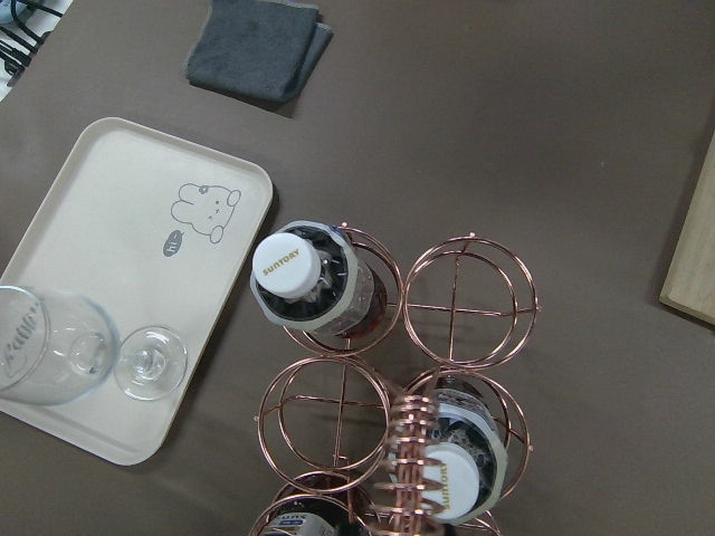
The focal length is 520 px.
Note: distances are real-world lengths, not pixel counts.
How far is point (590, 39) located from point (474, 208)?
0.233 m

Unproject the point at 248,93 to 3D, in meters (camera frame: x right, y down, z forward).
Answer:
(-0.116, -0.188, 0.550)

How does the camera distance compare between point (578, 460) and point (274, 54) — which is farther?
point (274, 54)

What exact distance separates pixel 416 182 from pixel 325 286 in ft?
0.925

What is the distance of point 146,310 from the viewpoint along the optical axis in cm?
50.7

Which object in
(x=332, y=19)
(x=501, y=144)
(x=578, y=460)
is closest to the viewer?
(x=578, y=460)

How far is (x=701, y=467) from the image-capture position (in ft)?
1.459

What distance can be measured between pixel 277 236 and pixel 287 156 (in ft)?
0.997

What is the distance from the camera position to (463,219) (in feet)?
1.686

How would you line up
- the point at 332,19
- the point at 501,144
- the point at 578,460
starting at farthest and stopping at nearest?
the point at 332,19 > the point at 501,144 > the point at 578,460

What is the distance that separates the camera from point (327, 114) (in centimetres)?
55.1

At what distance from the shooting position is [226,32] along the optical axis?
574 millimetres

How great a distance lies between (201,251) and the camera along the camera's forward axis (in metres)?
0.519

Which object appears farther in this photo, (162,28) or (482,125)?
(162,28)

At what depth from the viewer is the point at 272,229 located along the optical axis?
0.523 meters

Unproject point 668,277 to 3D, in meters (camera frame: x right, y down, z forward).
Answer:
(0.290, 0.006, 0.484)

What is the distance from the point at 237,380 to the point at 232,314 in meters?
0.063

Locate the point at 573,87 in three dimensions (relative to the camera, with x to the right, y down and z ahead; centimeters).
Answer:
(22.6, -19.2, 54.3)

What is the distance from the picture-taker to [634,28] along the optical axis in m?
0.557

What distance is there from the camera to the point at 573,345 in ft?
1.565

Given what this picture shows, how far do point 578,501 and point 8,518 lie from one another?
1.658 ft

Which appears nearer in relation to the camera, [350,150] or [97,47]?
[350,150]

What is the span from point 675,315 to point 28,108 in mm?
701
